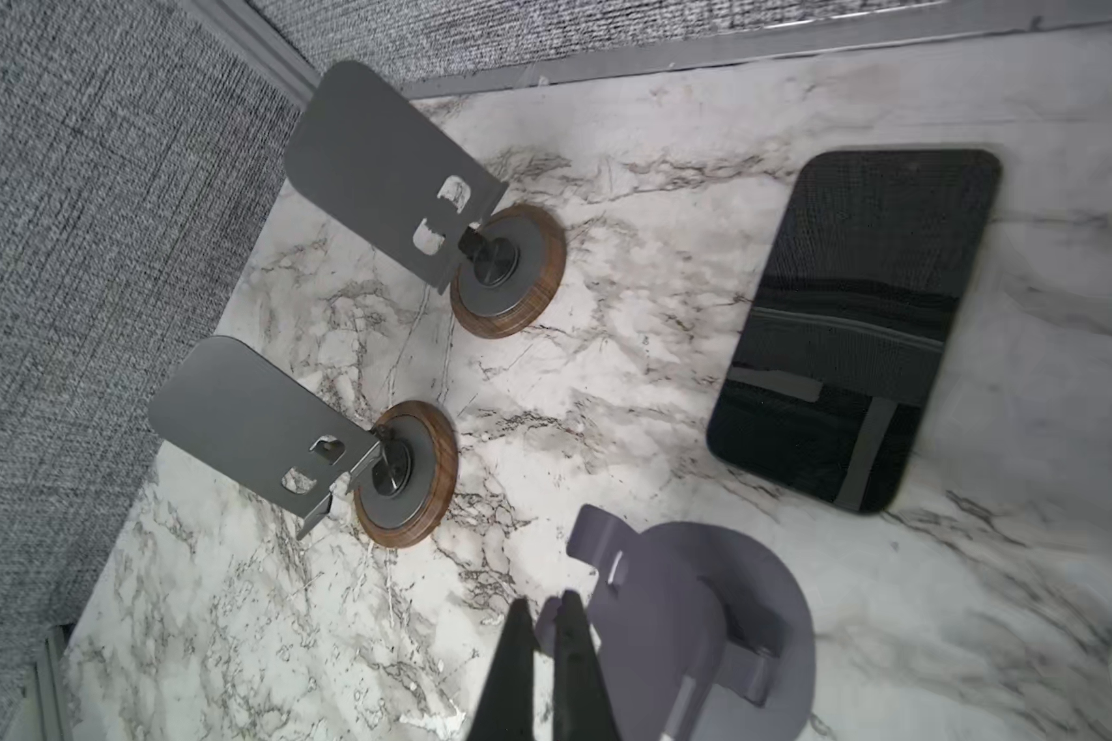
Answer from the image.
Operator: Should a person facing the camera turn right to look at the black phone?
Robot: No
Operator: Suppose the picture is shown in a mirror. Does the black phone then appear on the left?
Robot: Yes
